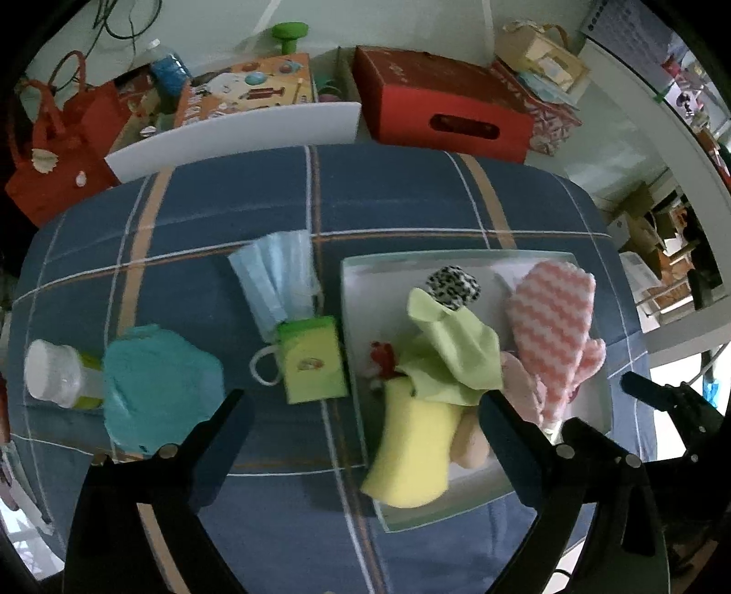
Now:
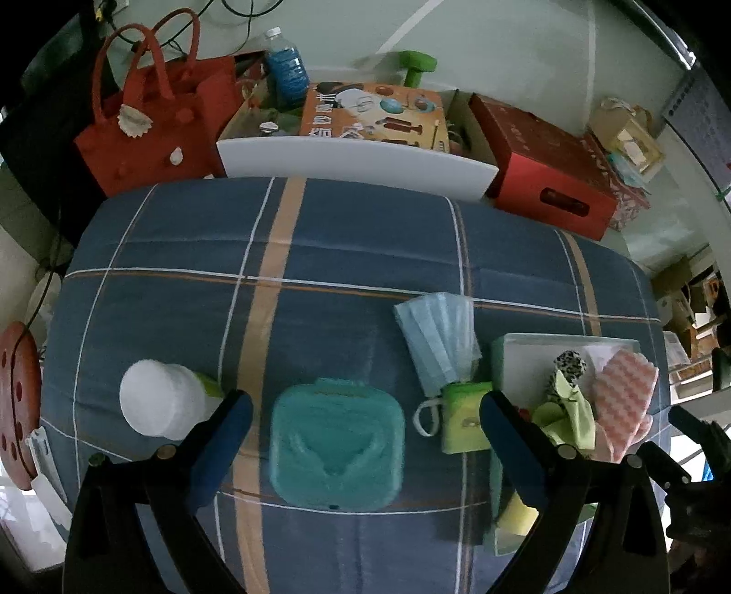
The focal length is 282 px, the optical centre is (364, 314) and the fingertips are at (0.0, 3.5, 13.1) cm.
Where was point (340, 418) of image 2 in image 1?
[139, 360]
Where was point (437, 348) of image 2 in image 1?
[264, 288]
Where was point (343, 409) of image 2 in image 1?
[140, 351]
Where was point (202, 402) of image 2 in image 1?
[76, 372]
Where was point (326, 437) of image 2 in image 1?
[130, 379]
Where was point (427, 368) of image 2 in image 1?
[258, 312]
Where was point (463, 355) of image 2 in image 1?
[299, 291]
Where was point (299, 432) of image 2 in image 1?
[112, 378]
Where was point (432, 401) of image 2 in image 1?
[273, 347]
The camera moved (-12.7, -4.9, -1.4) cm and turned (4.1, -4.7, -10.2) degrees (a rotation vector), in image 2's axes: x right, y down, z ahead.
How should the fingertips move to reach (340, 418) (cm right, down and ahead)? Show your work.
In image 1: (139, 360)
Lens distortion: too large to triangulate
Depth: about 15.9 cm
Right of the camera: about -1.4 cm
Down from the camera: about 6.2 cm
From the fingertips = (right, down, depth) - fingertips = (-1.4, 6.2, 15.9) - (0.0, 3.5, 13.1) = (-1.4, 2.7, 2.8) cm
Between the fingers? no
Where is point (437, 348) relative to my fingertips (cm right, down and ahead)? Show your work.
In image 1: (264, 288)
Lens distortion: small
With the camera's turn undone = (264, 288) rotated by (-4.1, 4.7, 10.2) degrees = (294, 294)
Disparity in x = 294 - 437 = -143 px
Pixels from centre = 294 - 364 = -70 px
Depth = (focal length * move right - pixels from centre * move ahead) / disparity = (282 * (-12.7) - (-70) * (-1.4)) / (-143) = (-3581.4 - 98) / (-143) = -3679.4 / (-143) = 25.7 cm
Right of the camera: about 6.8 cm
Down from the camera: about 3.2 cm
From the fingertips = (right, down, depth) - fingertips = (6.8, 3.2, 25.7) - (0.0, 3.5, 13.1) = (6.8, -0.3, 12.6) cm
Between the fingers? no
